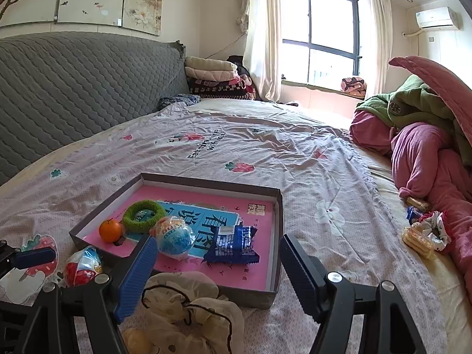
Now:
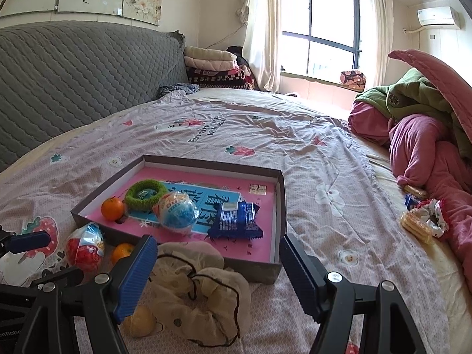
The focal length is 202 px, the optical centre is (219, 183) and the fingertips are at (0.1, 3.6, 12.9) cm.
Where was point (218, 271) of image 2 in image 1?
[211, 301]
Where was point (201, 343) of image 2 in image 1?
out of view
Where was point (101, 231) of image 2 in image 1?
[99, 255]
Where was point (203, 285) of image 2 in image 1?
[197, 314]
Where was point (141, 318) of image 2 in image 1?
[138, 342]
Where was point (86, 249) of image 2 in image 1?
[83, 274]
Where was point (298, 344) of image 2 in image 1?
out of view
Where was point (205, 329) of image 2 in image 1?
out of view
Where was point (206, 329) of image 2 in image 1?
out of view
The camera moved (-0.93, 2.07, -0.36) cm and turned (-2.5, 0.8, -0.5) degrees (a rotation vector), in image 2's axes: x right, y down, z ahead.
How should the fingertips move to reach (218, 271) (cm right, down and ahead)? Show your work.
Same point in image 1: (211, 301)
Lens distortion: too large to triangulate
Depth by eye ≈ 16.7 cm
Right of the camera ≈ -0.1 cm
Down from the camera ≈ 7.8 cm
From the fingertips = (right, down, depth) - fingertips = (-0.1, 7.8, 16.7) - (0.1, 3.6, 12.9) = (-0.2, 4.2, 3.8) cm
Would closing now pinch that exact spot? no
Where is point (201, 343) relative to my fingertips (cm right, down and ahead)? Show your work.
Same point in image 1: out of view, so can't triangulate
Depth by eye ≈ 13.7 cm
Right of the camera ≈ -1.6 cm
Down from the camera ≈ 14.2 cm
From the fingertips = (right, down, depth) - fingertips = (-1.6, 14.2, 13.7) - (0.1, 3.6, 12.9) = (-1.7, 10.6, 0.8) cm
Would closing now pinch that exact spot? no
